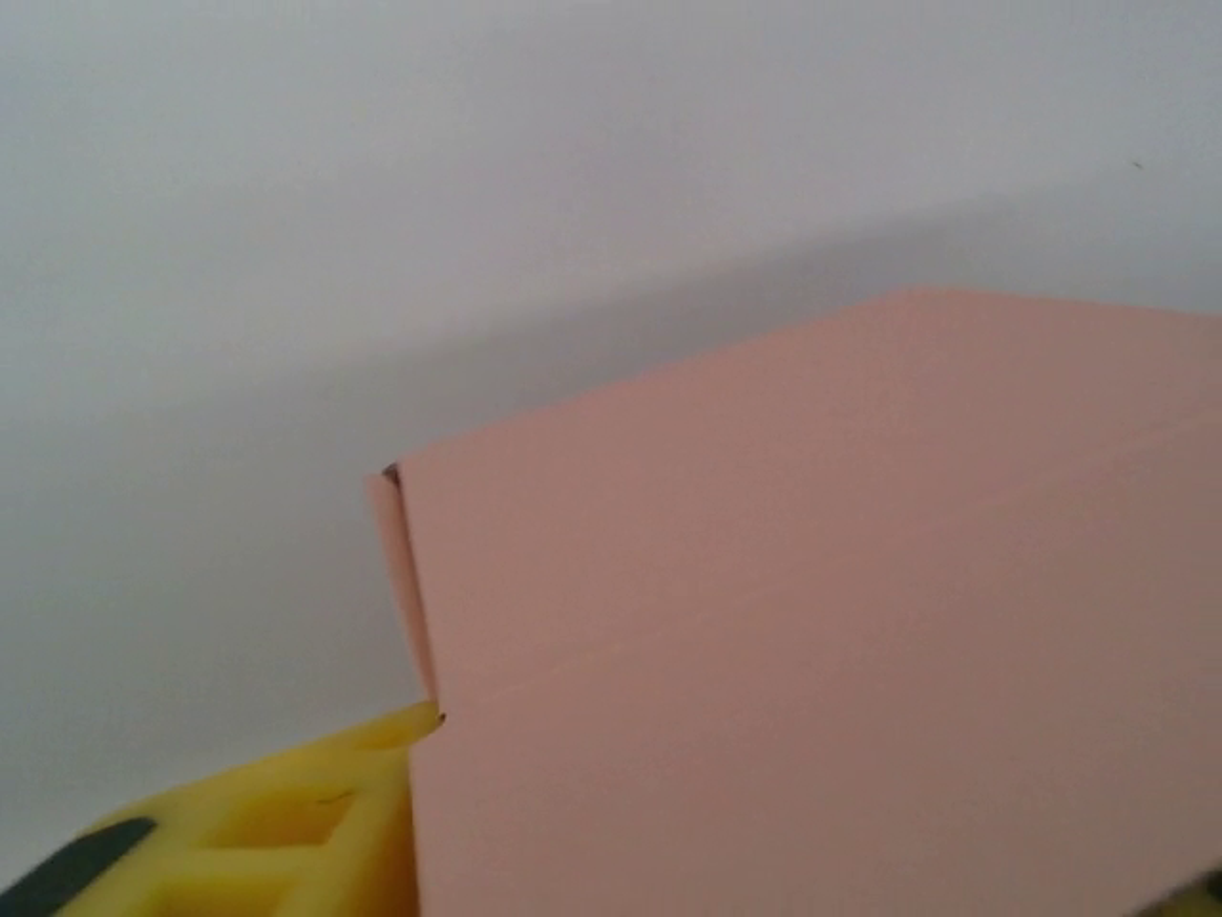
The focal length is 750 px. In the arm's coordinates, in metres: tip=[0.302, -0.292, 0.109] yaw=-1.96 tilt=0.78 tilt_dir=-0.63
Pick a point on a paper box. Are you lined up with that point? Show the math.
Paper box: at (837, 726)
Where the gripper would land if lowered straight down: (531, 711)
Offset right in the picture ≈ 0.011 m
Offset up in the picture ≈ 0.002 m
Picture right, in the arm's axes = (cos(yaw), sin(yaw)) = (cos(-1.96), sin(-1.96)) = (-0.379, -0.925)
Picture up, in the arm's axes = (-sin(yaw), cos(yaw)) = (0.925, -0.379)
Move = offset right × picture right + offset up × picture up = 0.011 × (-0.379, -0.925) + 0.002 × (0.925, -0.379) = (-0.002, -0.011) m
New position = tip + move = (0.302, -0.292) + (-0.002, -0.011) = (0.300, -0.303) m
Length of the move = √((-0.002)² + (-0.011)²) = 0.011 m
Lined up (within 0.02 m)? 0.011 < 0.02, so yes
